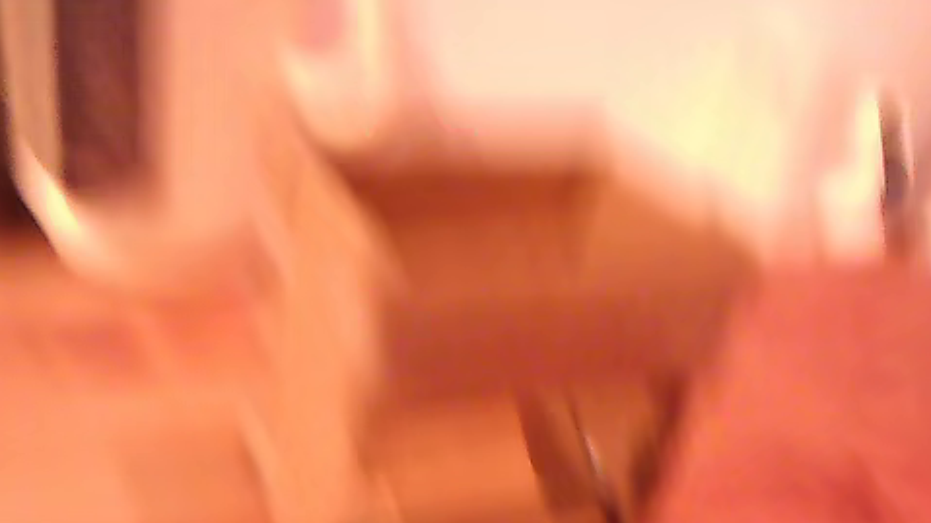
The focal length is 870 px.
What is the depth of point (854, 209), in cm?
79.7
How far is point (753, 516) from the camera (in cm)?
46.7
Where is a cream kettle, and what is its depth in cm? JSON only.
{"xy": [152, 30], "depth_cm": 46.0}
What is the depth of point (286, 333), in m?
0.356
